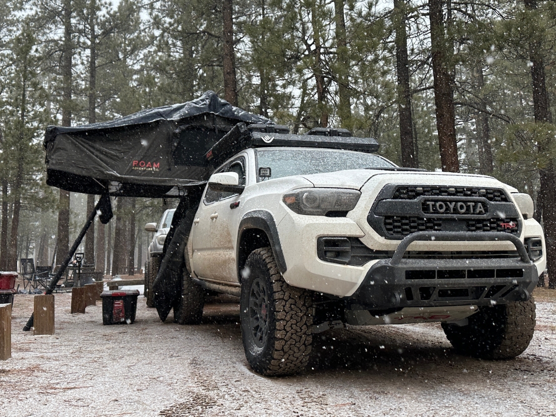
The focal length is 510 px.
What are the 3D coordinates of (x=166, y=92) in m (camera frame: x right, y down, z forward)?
(-4.38, -4.56, 19.87)

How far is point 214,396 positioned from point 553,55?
1610 centimetres

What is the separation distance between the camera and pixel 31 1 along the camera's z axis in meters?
26.4

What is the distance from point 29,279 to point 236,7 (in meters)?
13.0

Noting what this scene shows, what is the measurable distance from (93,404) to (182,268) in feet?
12.4

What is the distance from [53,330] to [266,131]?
3.81 metres

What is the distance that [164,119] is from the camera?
7.68 m

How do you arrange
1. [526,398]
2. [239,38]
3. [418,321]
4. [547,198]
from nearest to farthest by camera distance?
1. [526,398]
2. [418,321]
3. [547,198]
4. [239,38]

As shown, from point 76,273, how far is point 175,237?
12247mm

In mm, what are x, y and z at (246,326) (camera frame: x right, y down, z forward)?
(-267, 997, 4296)

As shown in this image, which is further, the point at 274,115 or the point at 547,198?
the point at 547,198

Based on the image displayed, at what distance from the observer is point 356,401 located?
331 cm

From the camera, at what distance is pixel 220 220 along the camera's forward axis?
5.52 m

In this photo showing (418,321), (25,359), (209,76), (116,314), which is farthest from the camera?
(209,76)

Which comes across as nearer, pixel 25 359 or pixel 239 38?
pixel 25 359

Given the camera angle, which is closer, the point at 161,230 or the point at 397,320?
the point at 397,320

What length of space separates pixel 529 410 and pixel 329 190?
6.14 feet

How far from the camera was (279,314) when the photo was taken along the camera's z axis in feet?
12.2

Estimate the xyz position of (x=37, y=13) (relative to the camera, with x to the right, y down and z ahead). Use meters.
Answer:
(-12.44, -10.11, 26.19)

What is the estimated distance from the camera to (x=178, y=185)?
7.56m

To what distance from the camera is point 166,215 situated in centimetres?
1238

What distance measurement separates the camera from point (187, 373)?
13.5 feet

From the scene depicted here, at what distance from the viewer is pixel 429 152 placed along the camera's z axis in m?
20.6
